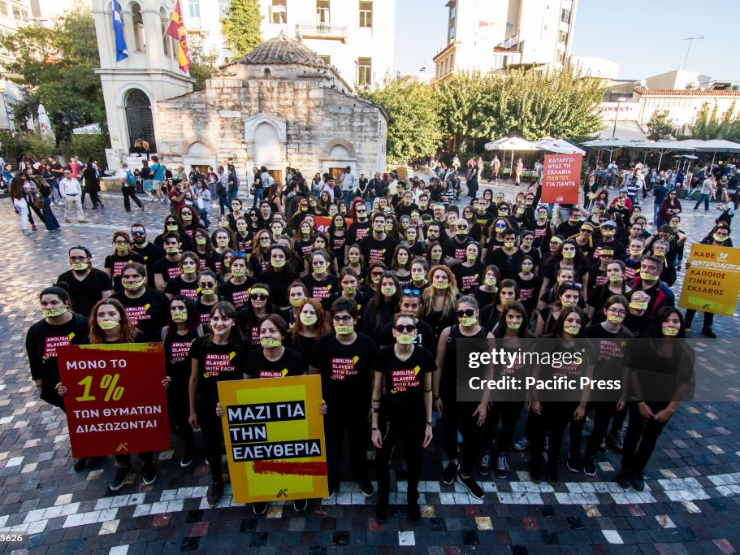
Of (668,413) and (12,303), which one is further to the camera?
(12,303)

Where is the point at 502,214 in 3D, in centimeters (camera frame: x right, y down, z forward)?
(282, -133, 904)

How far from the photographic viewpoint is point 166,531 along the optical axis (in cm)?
392

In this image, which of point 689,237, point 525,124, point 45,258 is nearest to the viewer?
point 45,258

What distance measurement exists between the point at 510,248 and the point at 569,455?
10.9ft

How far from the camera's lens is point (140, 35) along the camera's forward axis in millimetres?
24103

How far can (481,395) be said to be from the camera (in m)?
4.32

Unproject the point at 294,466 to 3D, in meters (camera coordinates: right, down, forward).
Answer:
(-0.70, 1.75, 3.97)

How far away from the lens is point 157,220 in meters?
16.4

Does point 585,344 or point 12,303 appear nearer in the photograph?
point 585,344

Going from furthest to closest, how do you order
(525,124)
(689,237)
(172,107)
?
(525,124), (172,107), (689,237)

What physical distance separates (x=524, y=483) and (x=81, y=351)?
15.2 feet

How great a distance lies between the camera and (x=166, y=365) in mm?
4422

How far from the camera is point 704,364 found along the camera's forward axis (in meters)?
7.05

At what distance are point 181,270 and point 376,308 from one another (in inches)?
109

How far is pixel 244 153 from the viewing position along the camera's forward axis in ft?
78.3

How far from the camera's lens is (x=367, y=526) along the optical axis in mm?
4009

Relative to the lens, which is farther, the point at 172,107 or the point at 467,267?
the point at 172,107

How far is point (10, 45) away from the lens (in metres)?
30.3

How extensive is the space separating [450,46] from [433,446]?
5385 cm

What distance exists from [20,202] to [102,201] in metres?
6.69

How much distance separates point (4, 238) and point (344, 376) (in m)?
14.7

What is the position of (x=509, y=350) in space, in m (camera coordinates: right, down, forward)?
(1.44, 0.75, 4.38)
